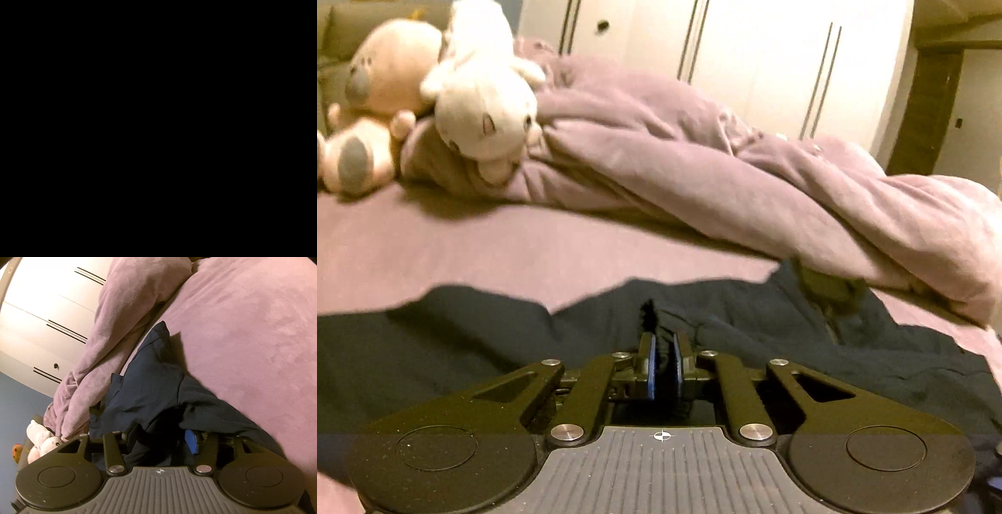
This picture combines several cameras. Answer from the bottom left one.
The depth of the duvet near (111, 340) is 42.9 cm.
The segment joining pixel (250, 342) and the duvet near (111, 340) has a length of 39.9 cm.
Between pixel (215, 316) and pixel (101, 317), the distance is 35.8 cm.
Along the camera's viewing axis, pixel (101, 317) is 40.3 cm out.
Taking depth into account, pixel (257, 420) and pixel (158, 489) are 11.2 cm apart.
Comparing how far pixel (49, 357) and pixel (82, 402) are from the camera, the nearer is pixel (82, 402).
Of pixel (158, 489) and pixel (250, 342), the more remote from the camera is pixel (250, 342).
